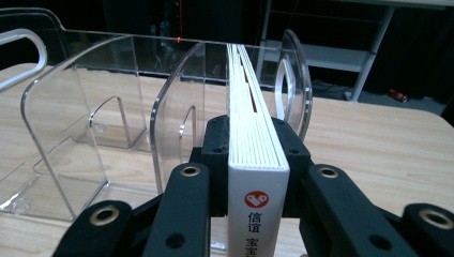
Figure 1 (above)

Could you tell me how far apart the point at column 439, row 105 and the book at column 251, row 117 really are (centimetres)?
237.5
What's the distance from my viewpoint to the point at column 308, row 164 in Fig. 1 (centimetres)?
7.7
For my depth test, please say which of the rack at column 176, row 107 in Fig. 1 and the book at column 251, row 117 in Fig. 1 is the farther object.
rack
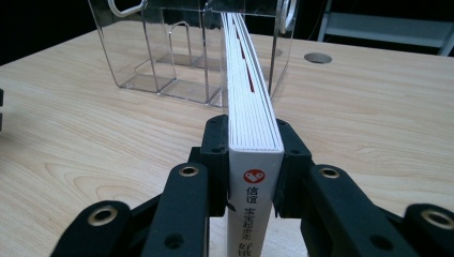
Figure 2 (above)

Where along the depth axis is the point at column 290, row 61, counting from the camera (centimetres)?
41.9
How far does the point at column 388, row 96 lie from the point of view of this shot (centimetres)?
32.4
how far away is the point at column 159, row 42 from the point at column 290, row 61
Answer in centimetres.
23.2
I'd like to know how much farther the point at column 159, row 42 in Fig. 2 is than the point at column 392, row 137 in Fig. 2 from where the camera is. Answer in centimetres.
4.8
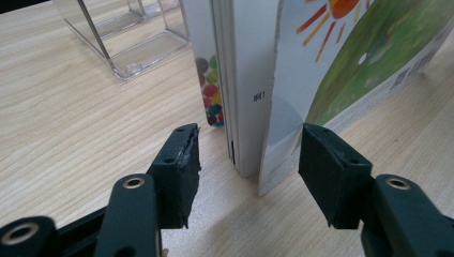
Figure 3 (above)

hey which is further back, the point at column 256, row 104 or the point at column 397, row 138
point at column 397, row 138
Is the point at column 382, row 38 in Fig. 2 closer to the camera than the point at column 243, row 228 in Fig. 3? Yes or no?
No.
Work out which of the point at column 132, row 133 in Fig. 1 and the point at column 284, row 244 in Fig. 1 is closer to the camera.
point at column 284, row 244 in Fig. 1
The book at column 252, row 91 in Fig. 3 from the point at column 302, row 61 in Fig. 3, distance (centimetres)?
3.2
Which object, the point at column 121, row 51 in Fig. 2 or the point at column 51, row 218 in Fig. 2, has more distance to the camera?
point at column 121, row 51 in Fig. 2
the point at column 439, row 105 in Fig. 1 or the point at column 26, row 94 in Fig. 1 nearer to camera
point at column 26, row 94 in Fig. 1
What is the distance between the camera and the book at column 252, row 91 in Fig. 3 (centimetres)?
10.0
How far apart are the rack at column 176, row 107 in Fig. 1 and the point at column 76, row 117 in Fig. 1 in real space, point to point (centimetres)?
8.1
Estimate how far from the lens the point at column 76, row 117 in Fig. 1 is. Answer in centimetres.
17.9
